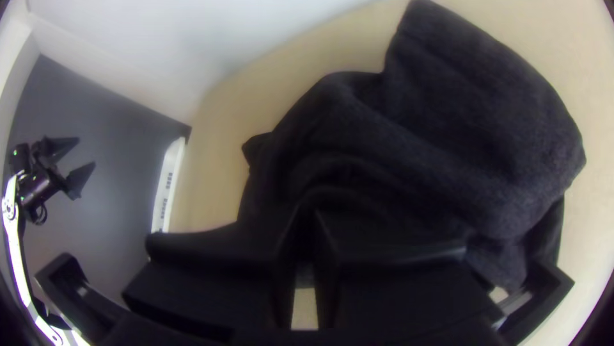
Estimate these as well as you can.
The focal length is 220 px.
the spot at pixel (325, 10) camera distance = 16.7 inches.
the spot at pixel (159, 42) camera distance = 22.4 inches.
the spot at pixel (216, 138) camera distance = 18.5 inches.
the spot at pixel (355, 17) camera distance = 11.6 inches.
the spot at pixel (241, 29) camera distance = 20.2 inches.
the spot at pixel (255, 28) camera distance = 19.9 inches.
